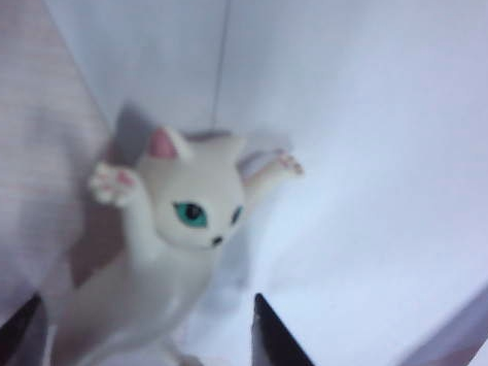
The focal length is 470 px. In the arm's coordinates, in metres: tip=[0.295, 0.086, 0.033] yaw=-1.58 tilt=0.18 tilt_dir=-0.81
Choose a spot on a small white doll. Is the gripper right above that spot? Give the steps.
Small white doll: pixel (185, 198)
Going straight down, the gripper lands at: (151, 301)
Offset right in the image ≈ 0.006 m
Offset up in the image ≈ 0.032 m
Image right, in the arm's axes = (cos(yaw), sin(yaw)) = (cos(-1.58), sin(-1.58)) = (-0.009, -1.000)
Image up, in the arm's axes = (-sin(yaw), cos(yaw)) = (1.000, -0.009)
Move = offset right × image right + offset up × image up = 0.006 × (-0.009, -1.000) + 0.032 × (1.000, -0.009) = (0.032, -0.006) m
New position = tip + move = (0.295, 0.086) + (0.032, -0.006) = (0.327, 0.080) m
Distance to move = √(0.032² + (-0.006)²) = 0.033 m
Lined up (within 0.02 m)? 0.033 ≥ 0.02, so no
